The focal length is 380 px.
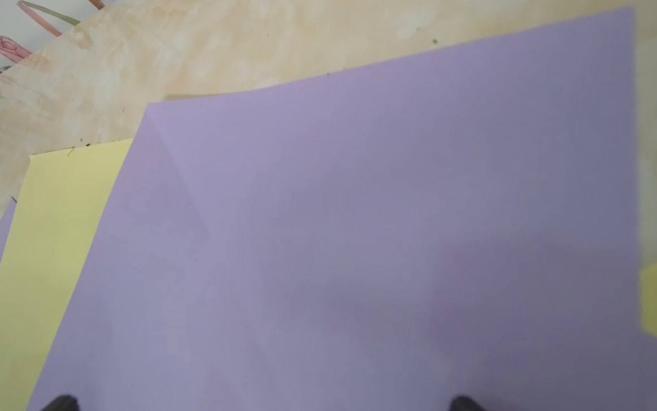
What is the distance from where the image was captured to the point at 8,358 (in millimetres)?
219

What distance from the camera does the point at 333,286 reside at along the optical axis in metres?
0.123

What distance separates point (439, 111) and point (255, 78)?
3.50 inches

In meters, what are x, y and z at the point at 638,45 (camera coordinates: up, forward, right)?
(0.037, 0.110, 0.075)

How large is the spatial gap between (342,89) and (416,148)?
0.130 ft

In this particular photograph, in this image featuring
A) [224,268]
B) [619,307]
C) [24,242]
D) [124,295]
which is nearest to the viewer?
[619,307]

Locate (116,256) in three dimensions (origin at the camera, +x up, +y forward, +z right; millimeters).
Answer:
(-25, 184, -113)

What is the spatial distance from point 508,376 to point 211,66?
0.177 metres

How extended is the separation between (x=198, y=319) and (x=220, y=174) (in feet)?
0.190

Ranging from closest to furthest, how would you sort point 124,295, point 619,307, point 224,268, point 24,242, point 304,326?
1. point 619,307
2. point 304,326
3. point 224,268
4. point 124,295
5. point 24,242

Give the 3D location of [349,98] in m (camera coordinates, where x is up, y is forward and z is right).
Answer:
(0.037, 0.143, 0.006)

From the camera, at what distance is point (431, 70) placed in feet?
0.431

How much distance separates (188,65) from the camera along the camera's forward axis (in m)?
0.204

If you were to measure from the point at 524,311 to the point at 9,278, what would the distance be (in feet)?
1.050

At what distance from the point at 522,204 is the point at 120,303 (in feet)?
0.558

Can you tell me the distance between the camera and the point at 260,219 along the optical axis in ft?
0.472

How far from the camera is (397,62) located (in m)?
0.139

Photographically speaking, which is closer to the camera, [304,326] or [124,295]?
[304,326]

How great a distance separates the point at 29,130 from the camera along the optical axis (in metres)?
0.302

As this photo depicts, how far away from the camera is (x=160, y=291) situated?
0.160 meters

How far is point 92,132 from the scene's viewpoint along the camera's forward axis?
0.240 meters

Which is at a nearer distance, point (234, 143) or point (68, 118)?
point (234, 143)
